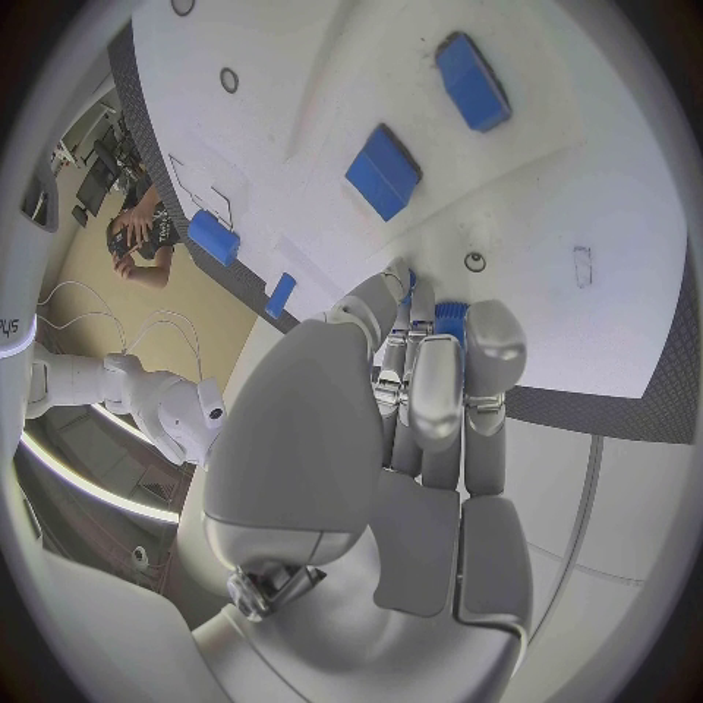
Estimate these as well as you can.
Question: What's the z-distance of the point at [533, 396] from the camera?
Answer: 6.6 inches

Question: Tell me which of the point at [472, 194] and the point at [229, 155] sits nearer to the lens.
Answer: the point at [472, 194]

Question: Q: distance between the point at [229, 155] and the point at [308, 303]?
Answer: 6.0 inches

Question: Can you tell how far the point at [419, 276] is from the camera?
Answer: 4.8 inches

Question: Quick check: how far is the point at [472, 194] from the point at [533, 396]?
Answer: 8.1 inches

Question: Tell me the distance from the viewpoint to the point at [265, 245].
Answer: 7.3 inches

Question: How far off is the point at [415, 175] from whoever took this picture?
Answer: 2.4 inches

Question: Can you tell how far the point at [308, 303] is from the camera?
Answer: 9.1 inches

